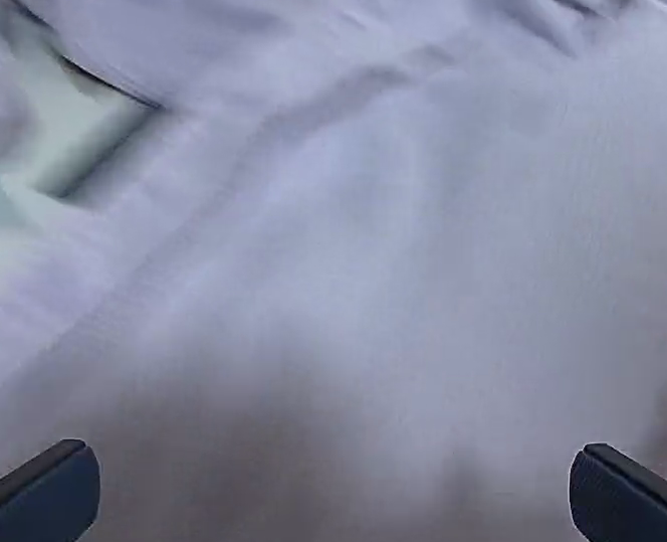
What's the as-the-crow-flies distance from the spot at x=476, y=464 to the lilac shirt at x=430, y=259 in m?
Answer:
0.088 m
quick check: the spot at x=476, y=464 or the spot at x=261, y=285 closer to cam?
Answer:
the spot at x=476, y=464
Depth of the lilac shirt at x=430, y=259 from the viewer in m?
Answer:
0.289 m
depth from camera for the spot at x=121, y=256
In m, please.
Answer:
0.285 m
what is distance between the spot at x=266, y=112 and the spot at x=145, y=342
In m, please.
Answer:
0.142 m
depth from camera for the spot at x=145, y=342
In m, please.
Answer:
0.256 m
